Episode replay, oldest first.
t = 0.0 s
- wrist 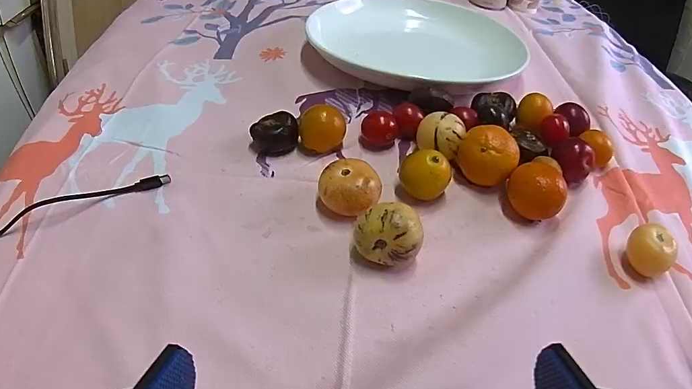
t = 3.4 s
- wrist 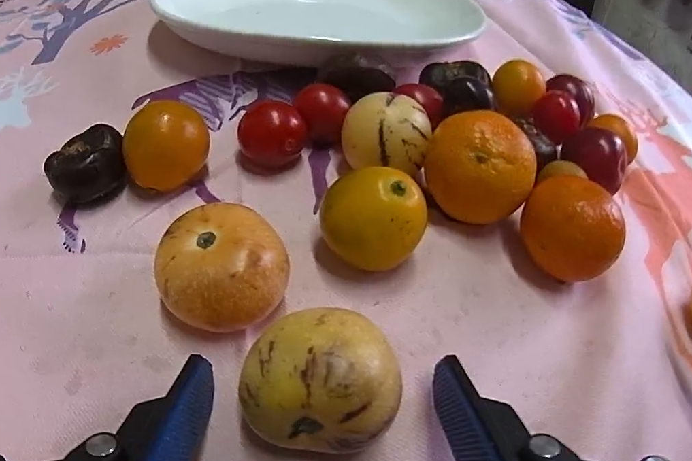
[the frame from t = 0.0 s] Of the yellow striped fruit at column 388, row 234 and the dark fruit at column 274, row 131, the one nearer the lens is the yellow striped fruit.
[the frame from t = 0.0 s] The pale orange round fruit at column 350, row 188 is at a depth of 27.1 centimetres.
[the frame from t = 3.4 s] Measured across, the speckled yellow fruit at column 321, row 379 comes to 4.0 centimetres.
